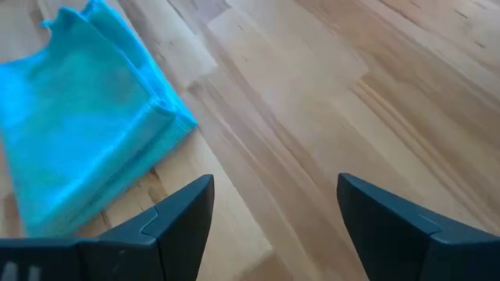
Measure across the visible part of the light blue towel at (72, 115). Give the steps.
True size ≈ 15.5 cm
Endpoints: (9, 169), (148, 53)
Size in the image = √((148 - 9)² + (169 - 53)²) = 181 px
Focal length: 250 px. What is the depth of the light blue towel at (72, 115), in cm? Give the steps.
Distance = focal length × true size / size in the image = 250 × 15.5 / 181 = 21.4 cm
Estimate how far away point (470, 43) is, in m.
0.169
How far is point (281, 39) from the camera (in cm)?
21.0
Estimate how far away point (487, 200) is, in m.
0.135
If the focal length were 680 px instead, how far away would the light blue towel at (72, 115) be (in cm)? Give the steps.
Distance = focal length × true size / size in the image = 680 × 15.5 / 181 = 58.2 cm
